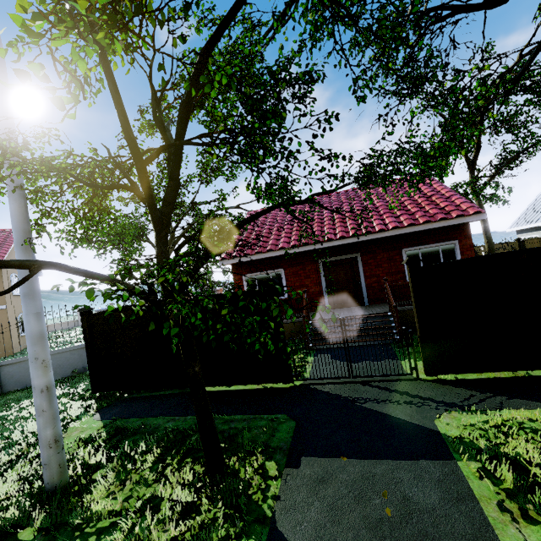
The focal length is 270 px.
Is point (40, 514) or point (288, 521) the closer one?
point (288, 521)

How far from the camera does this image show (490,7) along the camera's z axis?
4.98 meters

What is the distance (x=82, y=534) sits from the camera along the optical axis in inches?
136

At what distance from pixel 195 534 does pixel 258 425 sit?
2063 millimetres

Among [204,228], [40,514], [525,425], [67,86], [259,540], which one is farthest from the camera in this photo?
[525,425]

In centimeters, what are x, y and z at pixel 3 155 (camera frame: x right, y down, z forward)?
(-354, -152, 359)

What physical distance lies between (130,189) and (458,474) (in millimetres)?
6002

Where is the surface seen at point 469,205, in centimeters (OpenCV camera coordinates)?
(750, -244, 1019)

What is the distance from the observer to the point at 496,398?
4.77 m

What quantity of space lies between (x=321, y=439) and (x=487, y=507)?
7.00ft

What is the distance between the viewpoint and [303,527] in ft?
9.98

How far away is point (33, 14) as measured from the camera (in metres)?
1.69

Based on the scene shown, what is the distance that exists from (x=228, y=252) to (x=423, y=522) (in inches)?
434

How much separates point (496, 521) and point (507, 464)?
2.36ft

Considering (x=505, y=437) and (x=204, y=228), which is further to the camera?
(x=505, y=437)

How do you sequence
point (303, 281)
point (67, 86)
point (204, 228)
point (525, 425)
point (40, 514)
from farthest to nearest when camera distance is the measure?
1. point (303, 281)
2. point (525, 425)
3. point (40, 514)
4. point (204, 228)
5. point (67, 86)

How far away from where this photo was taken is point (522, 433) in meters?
3.87

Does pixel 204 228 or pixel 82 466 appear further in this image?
pixel 82 466

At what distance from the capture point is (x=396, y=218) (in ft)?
36.8

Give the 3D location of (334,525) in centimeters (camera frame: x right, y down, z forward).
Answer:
(71, 284, 301)

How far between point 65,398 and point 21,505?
547 centimetres

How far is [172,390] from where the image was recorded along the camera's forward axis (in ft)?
25.3

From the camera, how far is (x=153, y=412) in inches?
254
